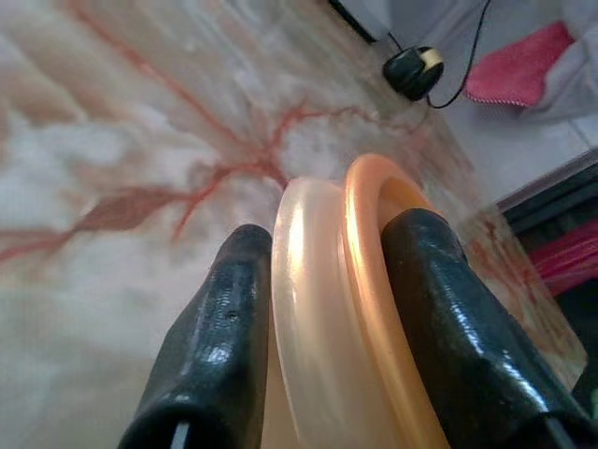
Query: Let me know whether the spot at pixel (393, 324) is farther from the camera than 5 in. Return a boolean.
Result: false
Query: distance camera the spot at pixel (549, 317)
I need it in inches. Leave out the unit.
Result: 18.3
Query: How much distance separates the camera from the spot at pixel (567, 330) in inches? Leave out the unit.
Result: 19.6
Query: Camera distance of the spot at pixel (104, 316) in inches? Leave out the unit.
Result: 4.2
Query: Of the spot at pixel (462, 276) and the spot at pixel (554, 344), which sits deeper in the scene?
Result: spot at pixel (554, 344)
